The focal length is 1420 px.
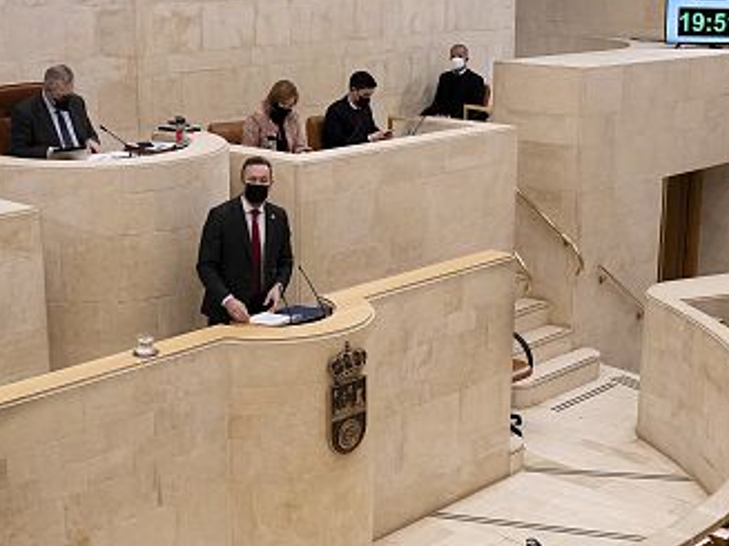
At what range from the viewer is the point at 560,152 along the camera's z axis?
12.6 meters

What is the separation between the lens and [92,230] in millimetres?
8601

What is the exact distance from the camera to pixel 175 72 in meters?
11.9

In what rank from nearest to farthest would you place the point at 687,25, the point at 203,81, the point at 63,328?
the point at 63,328, the point at 203,81, the point at 687,25

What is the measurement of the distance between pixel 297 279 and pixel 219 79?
10.5ft

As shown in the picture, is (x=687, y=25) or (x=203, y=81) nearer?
(x=203, y=81)

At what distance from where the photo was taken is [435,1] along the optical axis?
14070 mm

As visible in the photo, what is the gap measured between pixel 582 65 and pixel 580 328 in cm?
233

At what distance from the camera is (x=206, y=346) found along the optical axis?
748 cm

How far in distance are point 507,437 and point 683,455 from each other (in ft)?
4.05

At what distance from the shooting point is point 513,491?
30.9ft

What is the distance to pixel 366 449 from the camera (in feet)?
26.5

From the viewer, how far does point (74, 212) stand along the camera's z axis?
8.55m

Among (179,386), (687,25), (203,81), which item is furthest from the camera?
(687,25)

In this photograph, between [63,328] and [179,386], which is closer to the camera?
[179,386]

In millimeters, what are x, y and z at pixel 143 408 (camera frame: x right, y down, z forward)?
(-1109, 688, 7194)

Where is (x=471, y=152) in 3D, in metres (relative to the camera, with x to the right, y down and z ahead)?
(0.83, -0.92, 11.02)

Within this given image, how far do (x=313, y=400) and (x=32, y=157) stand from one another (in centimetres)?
258

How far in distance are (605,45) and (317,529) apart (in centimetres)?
1002

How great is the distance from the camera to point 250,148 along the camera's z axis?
9.90m

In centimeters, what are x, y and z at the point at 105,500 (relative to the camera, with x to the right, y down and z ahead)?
(-129, 114, 710)

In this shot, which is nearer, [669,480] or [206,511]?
[206,511]

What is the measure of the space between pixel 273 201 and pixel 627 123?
4590mm
